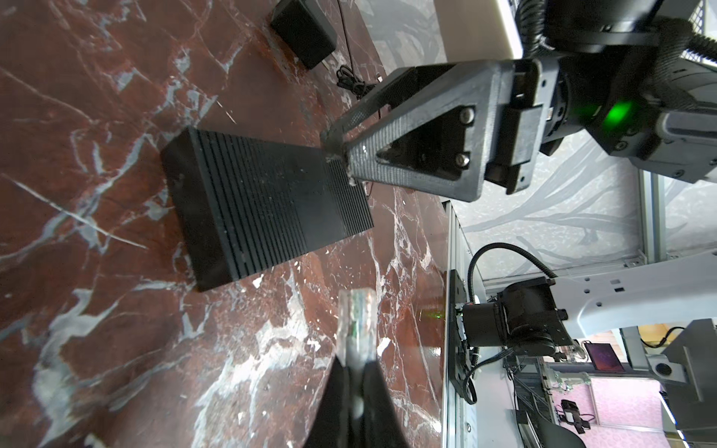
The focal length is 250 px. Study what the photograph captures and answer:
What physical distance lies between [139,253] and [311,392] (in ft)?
0.395

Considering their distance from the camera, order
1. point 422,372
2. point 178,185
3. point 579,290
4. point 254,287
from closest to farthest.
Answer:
point 178,185, point 254,287, point 422,372, point 579,290

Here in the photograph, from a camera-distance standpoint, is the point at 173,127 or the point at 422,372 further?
the point at 422,372

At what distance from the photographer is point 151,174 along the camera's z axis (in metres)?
0.116

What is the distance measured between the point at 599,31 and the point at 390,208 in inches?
8.92

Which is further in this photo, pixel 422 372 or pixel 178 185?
pixel 422 372

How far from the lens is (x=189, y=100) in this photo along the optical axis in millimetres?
140

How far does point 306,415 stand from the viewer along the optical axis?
5.98 inches

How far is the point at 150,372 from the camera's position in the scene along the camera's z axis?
99 millimetres

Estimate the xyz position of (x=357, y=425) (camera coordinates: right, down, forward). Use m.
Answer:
(0.000, 0.048, 0.064)

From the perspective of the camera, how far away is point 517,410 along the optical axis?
2.252ft

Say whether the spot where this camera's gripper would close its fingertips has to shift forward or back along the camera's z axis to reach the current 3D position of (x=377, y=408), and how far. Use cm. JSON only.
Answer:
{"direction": "back", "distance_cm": 2.8}

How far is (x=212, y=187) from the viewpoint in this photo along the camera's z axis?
111mm

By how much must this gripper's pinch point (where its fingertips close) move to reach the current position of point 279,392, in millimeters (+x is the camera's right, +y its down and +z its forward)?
(-43, 38, 47)

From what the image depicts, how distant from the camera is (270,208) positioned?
0.134m

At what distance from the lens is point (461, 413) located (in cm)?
35.2

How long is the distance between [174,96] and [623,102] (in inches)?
10.58

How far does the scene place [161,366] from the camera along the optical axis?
10.2 cm

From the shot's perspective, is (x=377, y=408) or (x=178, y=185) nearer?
(x=377, y=408)

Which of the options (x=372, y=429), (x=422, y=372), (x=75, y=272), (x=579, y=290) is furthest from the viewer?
(x=579, y=290)

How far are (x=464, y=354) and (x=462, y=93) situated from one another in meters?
0.380

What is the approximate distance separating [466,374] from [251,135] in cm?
41.2

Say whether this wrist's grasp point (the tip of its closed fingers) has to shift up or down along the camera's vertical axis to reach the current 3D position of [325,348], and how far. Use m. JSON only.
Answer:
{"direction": "down", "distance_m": 0.032}

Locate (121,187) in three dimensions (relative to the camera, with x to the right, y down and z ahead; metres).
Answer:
(-0.099, -0.014, 0.106)

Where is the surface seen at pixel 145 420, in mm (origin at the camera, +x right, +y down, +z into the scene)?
(-80, 69, 94)

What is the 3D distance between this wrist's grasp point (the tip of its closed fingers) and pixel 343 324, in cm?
2.4

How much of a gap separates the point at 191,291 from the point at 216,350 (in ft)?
0.095
